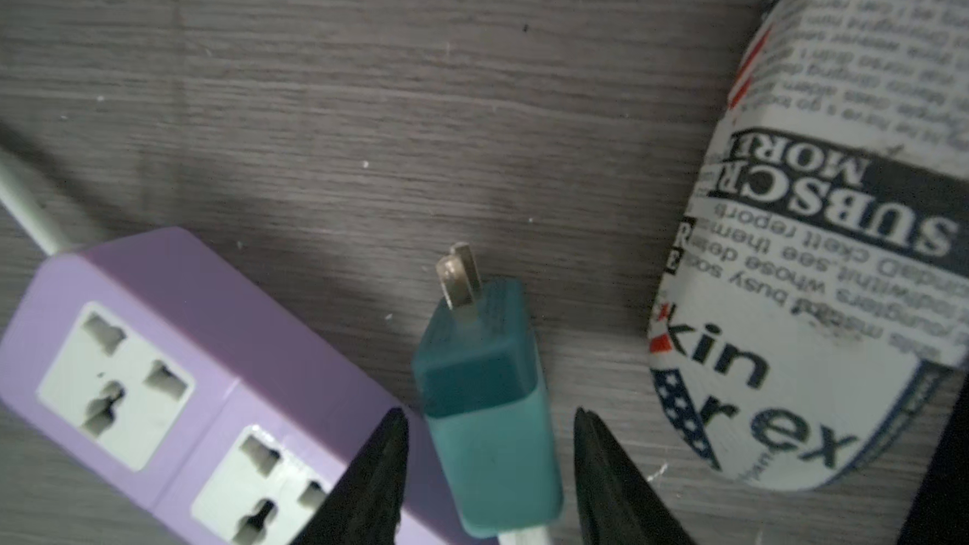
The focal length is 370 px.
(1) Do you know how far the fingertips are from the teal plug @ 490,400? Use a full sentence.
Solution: The gap from the gripper tips to the teal plug @ 490,400 is around 24 millimetres.
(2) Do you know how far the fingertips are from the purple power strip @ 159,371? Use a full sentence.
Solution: The gap from the gripper tips to the purple power strip @ 159,371 is around 88 millimetres.
